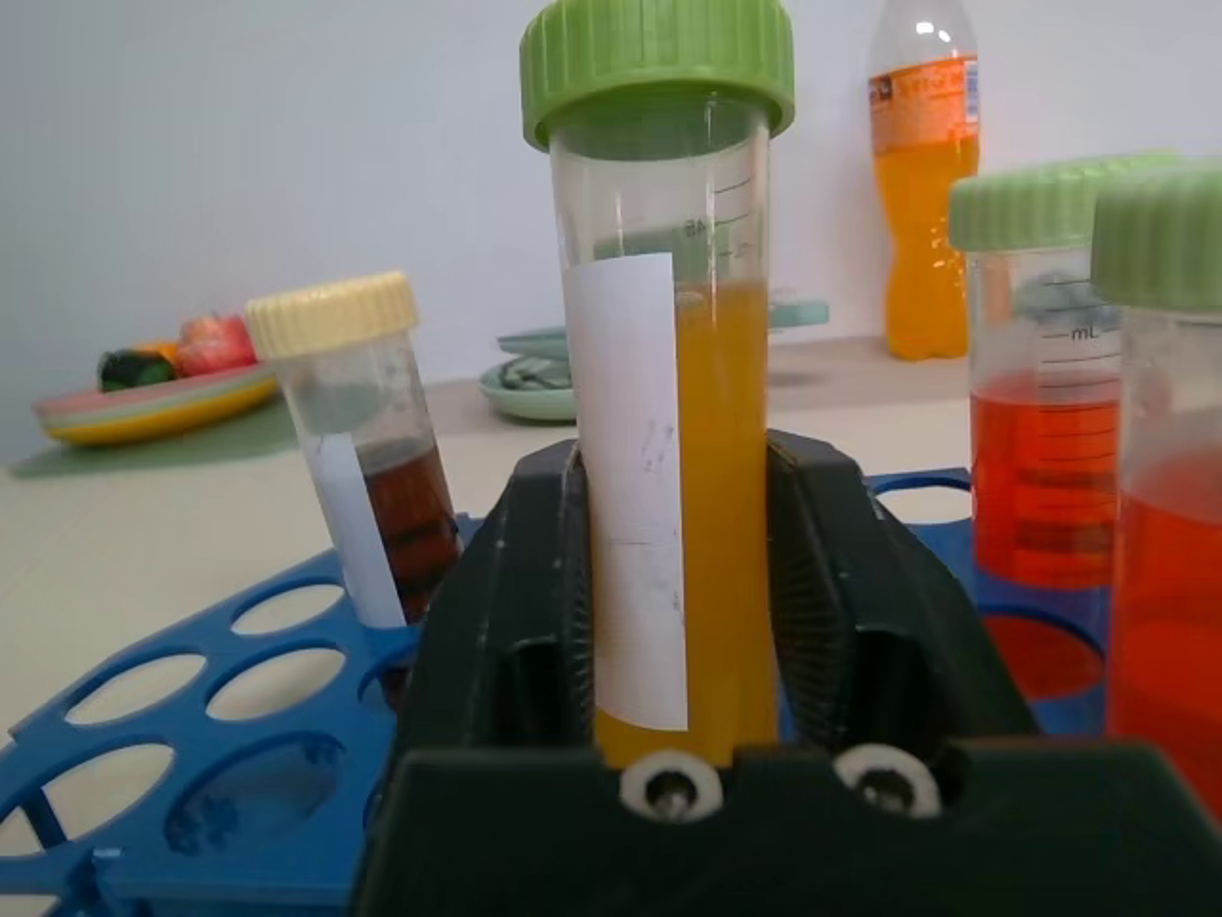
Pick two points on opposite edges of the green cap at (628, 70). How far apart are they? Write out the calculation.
Actual span ~ 3.0 cm
Edge pixels: (523, 77), (793, 61)
Span in the image = sqrt((793 - 523)**2 + (77 - 61)**2) = 270 px
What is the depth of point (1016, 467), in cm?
15.0
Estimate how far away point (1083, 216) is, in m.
0.125
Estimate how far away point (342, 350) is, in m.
0.154
